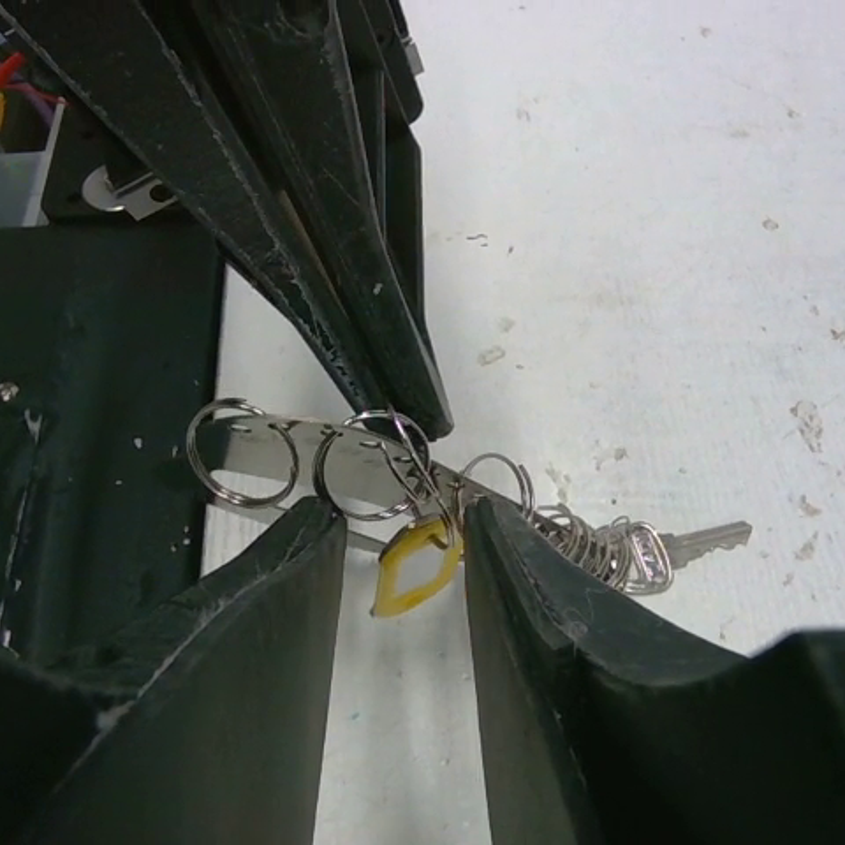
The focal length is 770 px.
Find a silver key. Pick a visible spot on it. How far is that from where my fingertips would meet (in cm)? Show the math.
Where the fingertips would meet: at (401, 515), depth ≈ 14.9 cm
Silver key: at (689, 544), depth ≈ 26.6 cm
Forward = object depth − fingertip depth = 26.6 − 14.9 = 11.7 cm
Right of the fingertips ≈ 9.8 cm
Down from the fingertips ≈ 2.5 cm
Total distance = √(forward² + right² + down²) = √(11.7² + 9.8² + 2.5²) = 15.5 cm
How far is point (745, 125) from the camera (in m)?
0.369
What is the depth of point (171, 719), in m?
0.051
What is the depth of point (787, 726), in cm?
3.2
